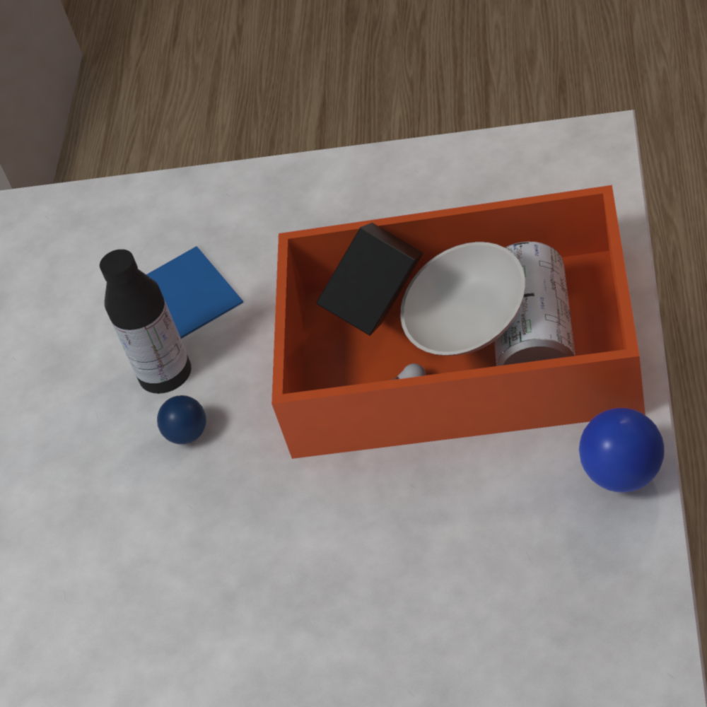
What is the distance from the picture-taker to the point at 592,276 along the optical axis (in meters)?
1.442

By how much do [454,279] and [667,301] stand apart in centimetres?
125.2

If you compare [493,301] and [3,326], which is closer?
[493,301]

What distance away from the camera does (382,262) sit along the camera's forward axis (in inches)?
52.89

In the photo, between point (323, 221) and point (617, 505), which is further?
point (323, 221)

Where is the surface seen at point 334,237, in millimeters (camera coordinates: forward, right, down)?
(1446, -17, -104)

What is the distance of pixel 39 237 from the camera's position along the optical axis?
1630 millimetres

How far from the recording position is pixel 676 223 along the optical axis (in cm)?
267.8

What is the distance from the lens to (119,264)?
4.470ft

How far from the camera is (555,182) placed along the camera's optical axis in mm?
1536

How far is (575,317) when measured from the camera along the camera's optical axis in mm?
1415

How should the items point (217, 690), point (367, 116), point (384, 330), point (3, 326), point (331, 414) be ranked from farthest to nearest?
point (367, 116), point (3, 326), point (384, 330), point (331, 414), point (217, 690)

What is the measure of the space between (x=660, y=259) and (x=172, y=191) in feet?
3.962

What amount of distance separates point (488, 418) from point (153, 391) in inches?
12.48

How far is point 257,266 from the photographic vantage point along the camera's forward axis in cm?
153.9

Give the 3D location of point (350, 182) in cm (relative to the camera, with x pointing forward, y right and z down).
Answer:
(159.2, -0.3, -16.9)

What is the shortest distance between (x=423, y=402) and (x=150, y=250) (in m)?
0.394
